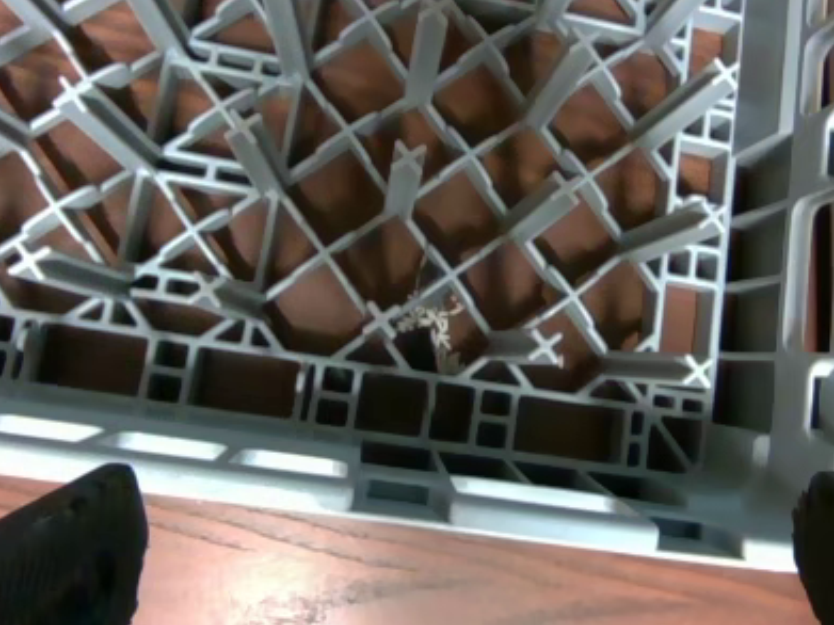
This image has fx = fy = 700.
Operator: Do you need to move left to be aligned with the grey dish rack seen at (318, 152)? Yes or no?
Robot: Yes
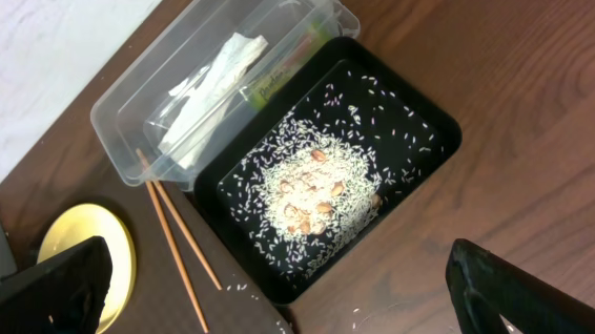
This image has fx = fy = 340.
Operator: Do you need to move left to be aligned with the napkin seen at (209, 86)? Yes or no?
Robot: Yes
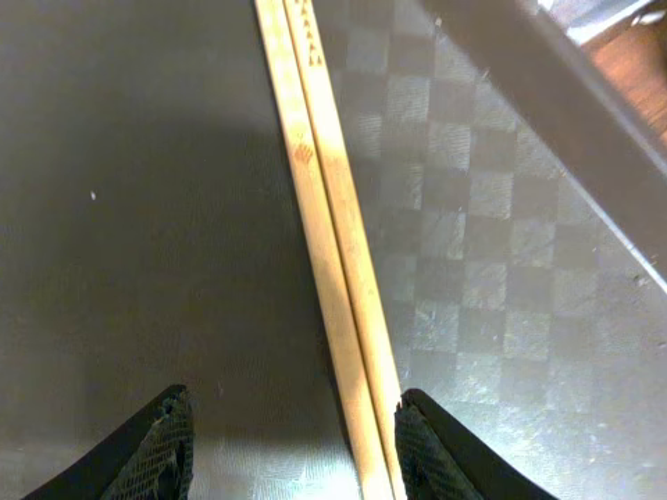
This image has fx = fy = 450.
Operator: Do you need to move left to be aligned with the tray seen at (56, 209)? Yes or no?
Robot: Yes
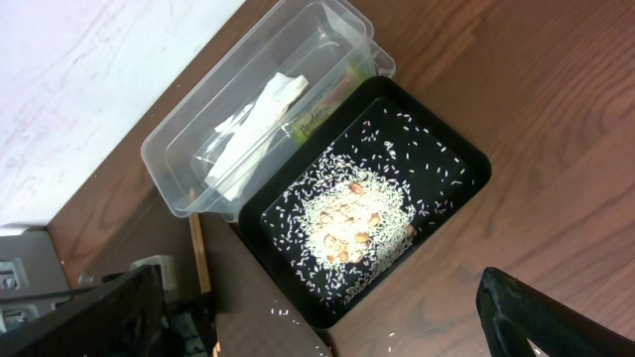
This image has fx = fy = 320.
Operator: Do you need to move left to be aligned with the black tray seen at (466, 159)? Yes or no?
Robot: No
